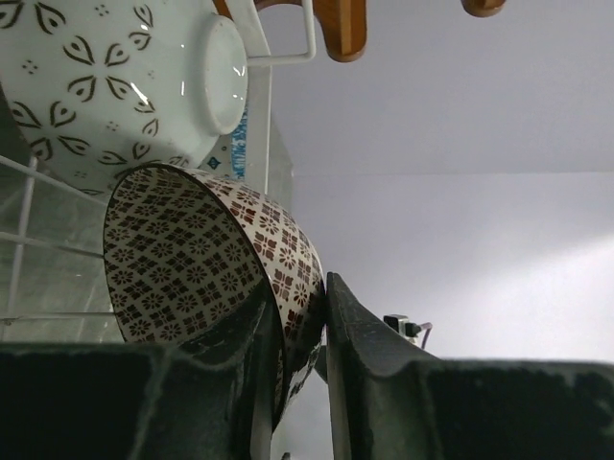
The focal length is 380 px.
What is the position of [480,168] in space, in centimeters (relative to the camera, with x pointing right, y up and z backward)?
(44.1, 16.4, -94.7)

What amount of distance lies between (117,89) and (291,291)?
9.5 centimetres

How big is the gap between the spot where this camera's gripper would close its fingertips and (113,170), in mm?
92

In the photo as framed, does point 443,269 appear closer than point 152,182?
No

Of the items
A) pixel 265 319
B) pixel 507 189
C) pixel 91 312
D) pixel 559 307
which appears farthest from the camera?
pixel 507 189

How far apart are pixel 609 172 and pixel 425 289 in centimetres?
55.0

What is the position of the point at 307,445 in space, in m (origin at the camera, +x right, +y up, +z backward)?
(0.003, -0.508, -0.889)

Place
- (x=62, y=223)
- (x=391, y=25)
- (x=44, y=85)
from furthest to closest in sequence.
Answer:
(x=391, y=25)
(x=62, y=223)
(x=44, y=85)

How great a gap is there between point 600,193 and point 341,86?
76.7 centimetres

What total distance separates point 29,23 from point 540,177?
1109mm

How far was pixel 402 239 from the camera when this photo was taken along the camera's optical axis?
98.3 cm

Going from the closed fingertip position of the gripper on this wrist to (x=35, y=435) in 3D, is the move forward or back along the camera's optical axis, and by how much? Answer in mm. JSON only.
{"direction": "back", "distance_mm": 112}

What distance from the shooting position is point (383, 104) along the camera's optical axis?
2.281 ft

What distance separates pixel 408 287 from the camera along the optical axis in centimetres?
95.3

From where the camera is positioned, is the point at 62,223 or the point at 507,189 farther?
the point at 507,189

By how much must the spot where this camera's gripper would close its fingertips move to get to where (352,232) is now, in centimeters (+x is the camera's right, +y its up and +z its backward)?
(12.2, 1.9, -85.3)

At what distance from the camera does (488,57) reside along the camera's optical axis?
21.80 inches

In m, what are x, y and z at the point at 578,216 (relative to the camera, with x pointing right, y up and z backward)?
(0.690, 0.042, -0.943)

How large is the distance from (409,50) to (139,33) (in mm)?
509

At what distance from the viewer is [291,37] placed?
53.8cm

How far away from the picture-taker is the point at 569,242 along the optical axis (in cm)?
93.2

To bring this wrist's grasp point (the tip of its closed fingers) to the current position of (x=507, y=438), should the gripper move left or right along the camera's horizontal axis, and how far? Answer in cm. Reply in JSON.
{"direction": "right", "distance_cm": 1.7}

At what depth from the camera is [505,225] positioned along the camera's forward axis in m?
0.959

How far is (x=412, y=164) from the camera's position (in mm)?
950

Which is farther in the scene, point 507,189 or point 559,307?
point 507,189

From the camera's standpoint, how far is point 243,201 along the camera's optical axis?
127 mm

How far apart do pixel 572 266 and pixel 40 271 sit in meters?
1.081
